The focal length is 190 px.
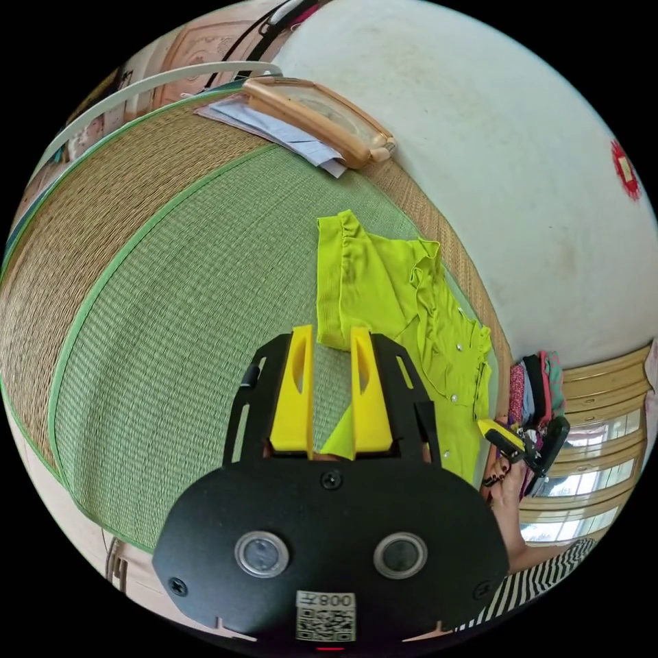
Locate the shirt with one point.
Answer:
[404, 301]

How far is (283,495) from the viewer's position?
42 mm

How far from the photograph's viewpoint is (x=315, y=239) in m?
0.287

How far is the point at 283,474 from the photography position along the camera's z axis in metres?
0.048

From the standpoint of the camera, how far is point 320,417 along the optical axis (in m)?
0.244

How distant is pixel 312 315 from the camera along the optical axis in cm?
26.4

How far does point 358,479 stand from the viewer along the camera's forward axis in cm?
4.6

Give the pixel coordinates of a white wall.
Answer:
[521,138]

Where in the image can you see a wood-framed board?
(319, 120)

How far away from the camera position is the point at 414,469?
4.7cm
